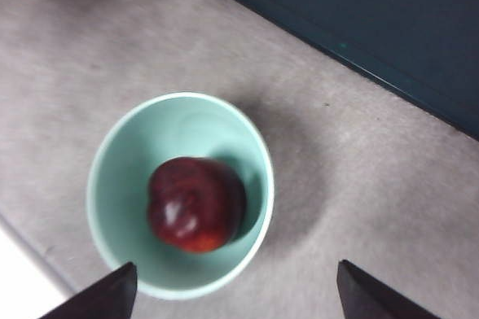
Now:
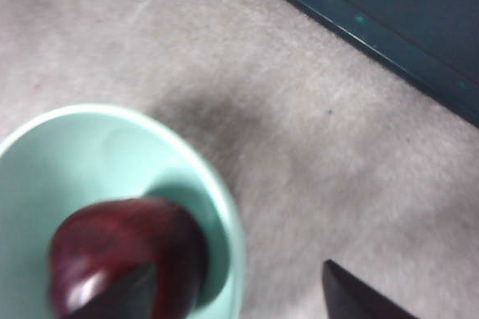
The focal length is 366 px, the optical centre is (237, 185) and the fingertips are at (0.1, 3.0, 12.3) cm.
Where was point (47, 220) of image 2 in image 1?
[138, 175]
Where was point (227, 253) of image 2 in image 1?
[261, 198]
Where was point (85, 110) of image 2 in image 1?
[178, 95]
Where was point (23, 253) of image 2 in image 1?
[123, 194]
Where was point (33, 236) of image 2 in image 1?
[130, 184]
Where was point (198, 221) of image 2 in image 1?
[240, 178]
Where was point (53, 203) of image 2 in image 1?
[143, 164]
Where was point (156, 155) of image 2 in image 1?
[214, 132]
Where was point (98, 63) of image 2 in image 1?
[169, 80]
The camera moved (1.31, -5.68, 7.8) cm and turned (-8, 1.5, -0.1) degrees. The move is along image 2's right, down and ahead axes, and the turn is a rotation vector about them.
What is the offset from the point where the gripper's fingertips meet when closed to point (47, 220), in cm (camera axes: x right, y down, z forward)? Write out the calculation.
Match in image 1: (138, 175)
Lens distortion: small
With the camera's turn undone = (138, 175) rotated by (8, -1.5, 0.1) degrees = (126, 123)
Disparity in y = 123 - 220 = -97 px
Pixels from centre = 123 - 185 = -62 px
Depth = (focal length × move down - pixels from centre × move ahead) / disparity = (366 × (-5.68) - (-62) × 7.8) / (-97) = (-2078.88 - (-483.6)) / (-97) = -1595.28 / (-97) = 16.4 cm
Right of the camera = (x - centre x) × depth / focal length = (47 - 237) × 16.4 / 366 = -8.5 cm
Down from the camera = (y - centre y) × depth / focal length = (220 - 185) × 16.4 / 366 = 1.6 cm
From the fingertips = (right, down, depth) - fingertips = (-8.5, 1.6, 16.4) - (0.1, 3.0, 12.3) = (-8.6, -1.4, 4.1) cm
Would the fingertips close on that exact spot? no
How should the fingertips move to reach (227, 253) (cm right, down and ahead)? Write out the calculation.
Match in image 1: (261, 198)
Lens distortion: small
With the camera's turn undone = (261, 198) rotated by (8, -1.5, 0.1) degrees = (251, 147)
Disparity in y = 147 - 253 = -106 px
Pixels from centre = 147 - 185 = -38 px
Depth = (focal length × move down - pixels from centre × move ahead) / disparity = (366 × (-5.68) - (-38) × 7.8) / (-106) = (-2078.88 - (-296.4)) / (-106) = -1782.48 / (-106) = 16.8 cm
Right of the camera = (x - centre x) × depth / focal length = (227 - 237) × 16.8 / 366 = -0.5 cm
Down from the camera = (y - centre y) × depth / focal length = (253 - 185) × 16.8 / 366 = 3.1 cm
From the fingertips = (right, down, depth) - fingertips = (-0.5, 3.1, 16.8) - (0.1, 3.0, 12.3) = (-0.6, 0.1, 4.5) cm
Would the fingertips close on that exact spot? no
